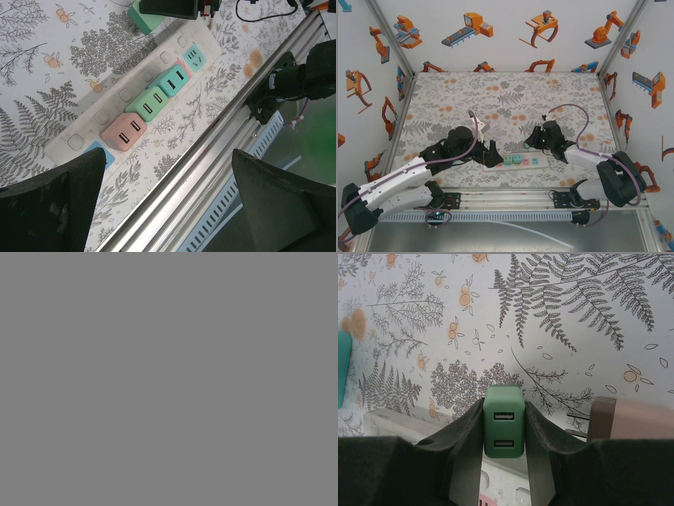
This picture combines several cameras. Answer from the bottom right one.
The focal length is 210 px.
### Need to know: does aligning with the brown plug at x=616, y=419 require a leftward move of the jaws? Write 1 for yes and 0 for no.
0

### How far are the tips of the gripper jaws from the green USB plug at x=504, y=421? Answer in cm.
2.5 centimeters

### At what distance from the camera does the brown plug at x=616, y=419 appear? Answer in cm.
11.8 centimeters

